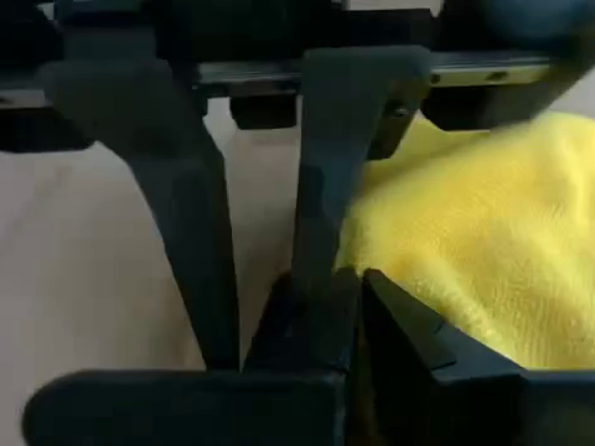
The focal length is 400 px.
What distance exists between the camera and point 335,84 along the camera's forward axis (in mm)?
100

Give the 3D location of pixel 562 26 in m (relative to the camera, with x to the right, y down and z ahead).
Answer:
(0.064, -0.047, 0.092)

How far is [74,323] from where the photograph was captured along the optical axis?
134 mm

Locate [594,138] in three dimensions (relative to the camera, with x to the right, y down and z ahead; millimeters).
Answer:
(110, -31, 140)

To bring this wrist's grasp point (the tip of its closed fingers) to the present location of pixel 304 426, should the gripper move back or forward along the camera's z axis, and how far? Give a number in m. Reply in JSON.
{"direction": "back", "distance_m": 0.072}

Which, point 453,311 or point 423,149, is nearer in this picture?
point 453,311

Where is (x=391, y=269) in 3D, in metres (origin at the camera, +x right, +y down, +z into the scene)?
(0.028, 0.014, 0.119)

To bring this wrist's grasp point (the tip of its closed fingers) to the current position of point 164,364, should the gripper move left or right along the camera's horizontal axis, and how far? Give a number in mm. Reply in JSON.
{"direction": "left", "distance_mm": 57}

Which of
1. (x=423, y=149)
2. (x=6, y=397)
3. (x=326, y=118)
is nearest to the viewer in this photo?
(x=326, y=118)

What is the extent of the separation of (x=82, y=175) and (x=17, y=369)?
0.292 feet

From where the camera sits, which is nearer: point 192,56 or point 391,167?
point 192,56

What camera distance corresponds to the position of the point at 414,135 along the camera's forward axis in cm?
15.8

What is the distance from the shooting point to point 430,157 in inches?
5.76

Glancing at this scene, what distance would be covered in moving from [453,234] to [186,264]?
8.1 centimetres

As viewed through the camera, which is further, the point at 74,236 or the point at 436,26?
the point at 74,236

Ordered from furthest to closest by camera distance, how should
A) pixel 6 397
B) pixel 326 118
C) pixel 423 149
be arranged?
pixel 423 149, pixel 6 397, pixel 326 118

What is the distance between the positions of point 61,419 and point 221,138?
159 millimetres

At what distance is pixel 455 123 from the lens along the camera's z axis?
0.455 ft

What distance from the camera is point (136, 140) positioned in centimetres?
10.8

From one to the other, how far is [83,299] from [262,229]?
0.063 meters

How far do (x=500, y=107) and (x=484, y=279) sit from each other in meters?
0.054

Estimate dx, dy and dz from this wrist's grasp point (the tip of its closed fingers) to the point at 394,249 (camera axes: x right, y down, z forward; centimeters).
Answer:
(1.1, -1.0, 1.5)

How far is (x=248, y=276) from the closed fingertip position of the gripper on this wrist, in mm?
43

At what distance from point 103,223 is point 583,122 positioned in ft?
0.615

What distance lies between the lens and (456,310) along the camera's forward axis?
0.108m

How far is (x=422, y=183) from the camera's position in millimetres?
136

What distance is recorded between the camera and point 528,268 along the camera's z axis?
113mm
